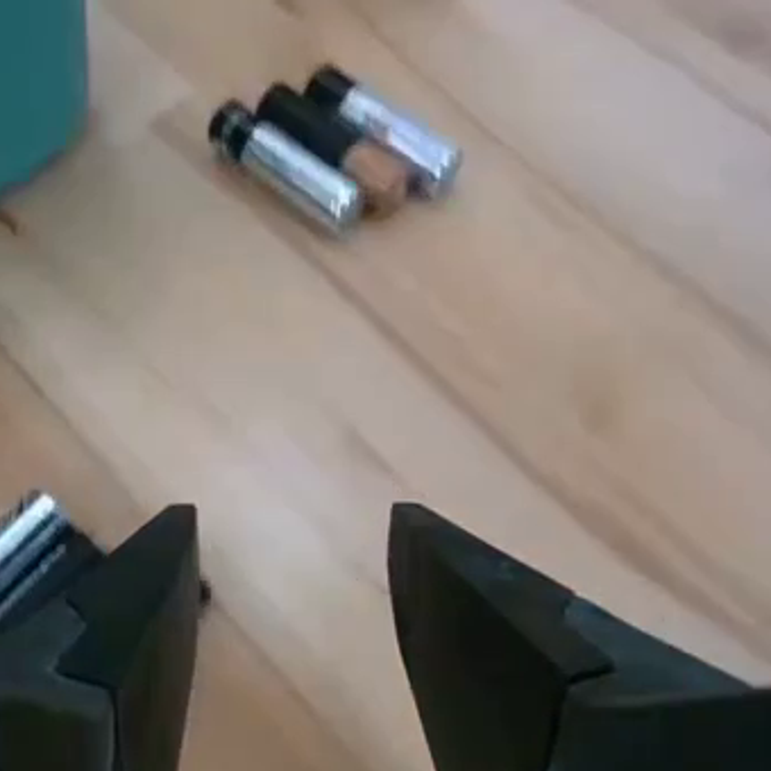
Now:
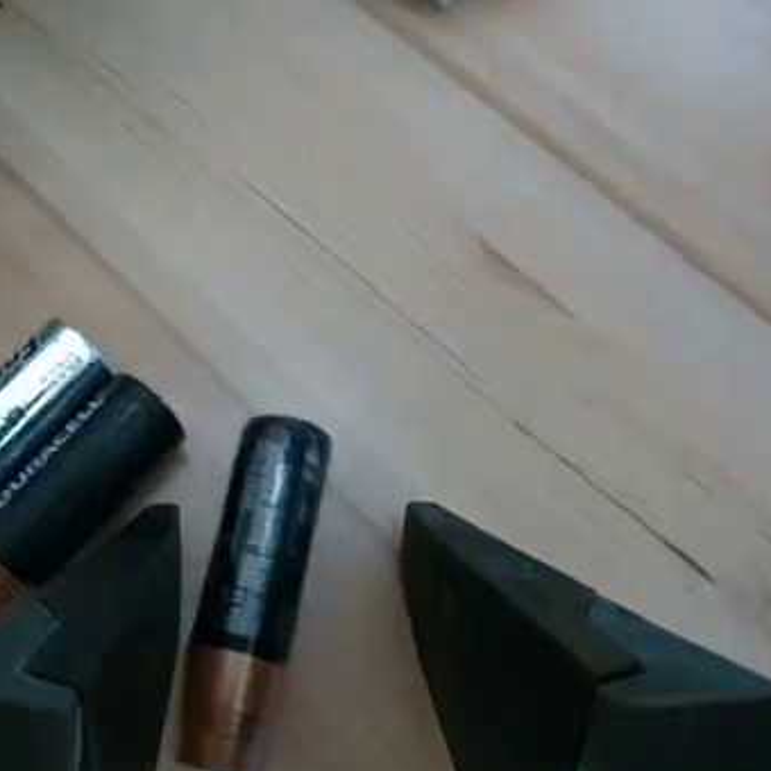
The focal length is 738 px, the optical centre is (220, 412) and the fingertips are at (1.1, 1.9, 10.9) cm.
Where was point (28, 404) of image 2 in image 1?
[18, 547]
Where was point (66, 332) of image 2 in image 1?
[44, 496]
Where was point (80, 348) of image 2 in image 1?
[53, 508]
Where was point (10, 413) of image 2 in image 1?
[6, 553]
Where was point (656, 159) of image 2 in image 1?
[486, 363]
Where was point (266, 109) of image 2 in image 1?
[202, 320]
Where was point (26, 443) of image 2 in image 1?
[14, 575]
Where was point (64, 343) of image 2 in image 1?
[43, 504]
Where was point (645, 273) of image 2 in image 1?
[465, 454]
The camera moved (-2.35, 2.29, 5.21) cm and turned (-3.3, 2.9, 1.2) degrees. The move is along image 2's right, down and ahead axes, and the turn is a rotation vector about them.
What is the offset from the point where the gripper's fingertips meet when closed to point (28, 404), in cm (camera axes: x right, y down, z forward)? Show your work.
In image 1: (18, 547)
Lens distortion: small
Without the rotation = (18, 547) rotated by (3.3, -2.9, -1.2) degrees = (-18, 510)
Shift in y = 510 - 404 = 106 px
Pixels from centre = 510 - 412 = 98 px
Depth = (focal length × move down - pixels from centre × move ahead) / shift = (738 × 2.29 - 98 × 5.21) / 106 = (1690.02 - 510.58) / 106 = 1179.44 / 106 = 11.1 cm
Right of the camera = (x - centre x) × depth / focal length = (28 - 220) × 11.1 / 738 = -2.9 cm
Down from the camera = (y - centre y) × depth / focal length = (404 - 412) × 11.1 / 738 = -0.1 cm
From the fingertips = (right, down, depth) - fingertips = (-2.9, -0.1, 11.1) - (1.1, 1.9, 10.9) = (-4.0, -2.0, 0.2) cm
If I closed now, would that point be between the fingertips? maybe
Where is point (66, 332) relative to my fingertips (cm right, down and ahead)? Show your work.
In image 1: (44, 496)
Lens distortion: small
Without the rotation = (44, 496) rotated by (3.3, -2.9, -1.2) degrees = (6, 458)
Shift in y = 458 - 332 = 126 px
Pixels from centre = 458 - 412 = 46 px
Depth = (focal length × move down - pixels from centre × move ahead) / shift = (738 × 2.29 - 46 × 5.21) / 126 = (1690.02 - 239.66) / 126 = 1450.36 / 126 = 11.5 cm
Right of the camera = (x - centre x) × depth / focal length = (66 - 220) × 11.5 / 738 = -2.4 cm
Down from the camera = (y - centre y) × depth / focal length = (332 - 412) × 11.5 / 738 = -1.2 cm
From the fingertips = (right, down, depth) - fingertips = (-2.4, -1.2, 11.5) - (1.1, 1.9, 10.9) = (-3.5, -3.1, 0.6) cm
If I closed now, would that point be between the fingertips? no
